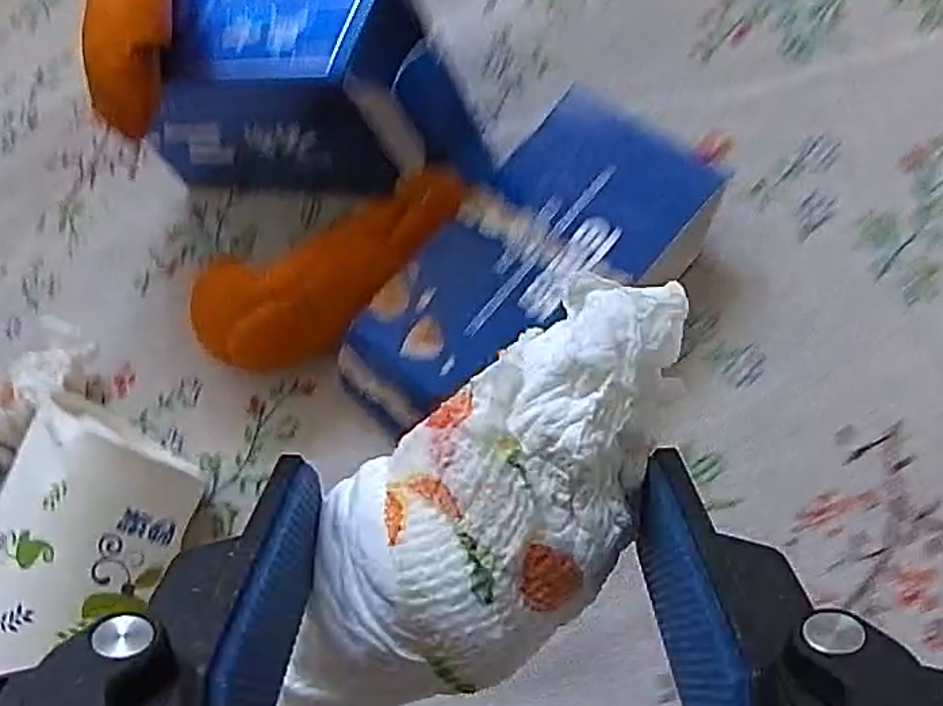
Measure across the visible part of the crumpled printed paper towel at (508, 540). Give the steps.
Physical size ≈ 3.5 cm
Edge pixels: (413, 426), (574, 619)
Apparent size = √((574 - 413)² + (619 - 426)²) = 251 px
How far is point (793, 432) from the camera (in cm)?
18.6
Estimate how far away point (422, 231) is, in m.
0.22
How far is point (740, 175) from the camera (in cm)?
21.9
